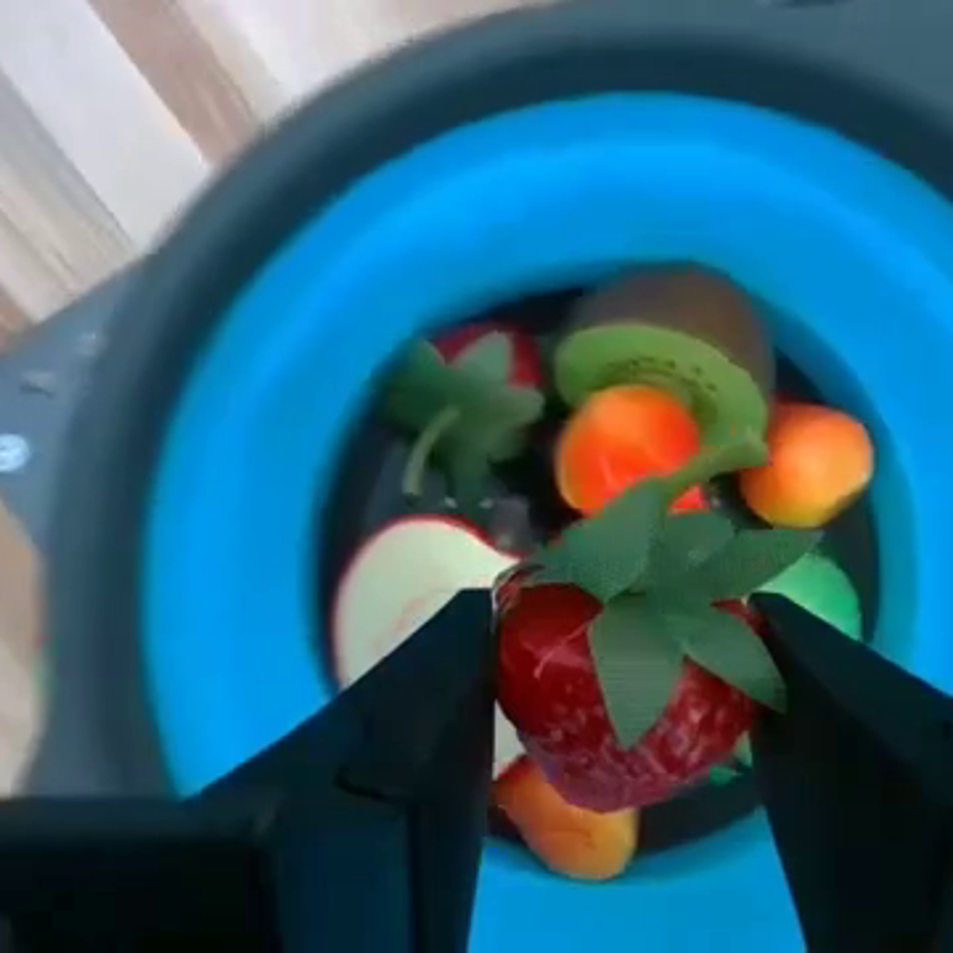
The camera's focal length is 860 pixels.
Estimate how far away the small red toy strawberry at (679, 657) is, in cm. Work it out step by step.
Real span ≈ 2.9 cm
Edges: (595, 516), (735, 750)
Span in pixels = √((735 − 595)² + (750 − 516)²) = 273 px
Distance from the camera = focal length × real span ÷ span in pixels = 860 × 2.9 ÷ 273 = 9.1 cm
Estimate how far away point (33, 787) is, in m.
0.128
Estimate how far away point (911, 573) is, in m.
0.202
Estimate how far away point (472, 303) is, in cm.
19.0
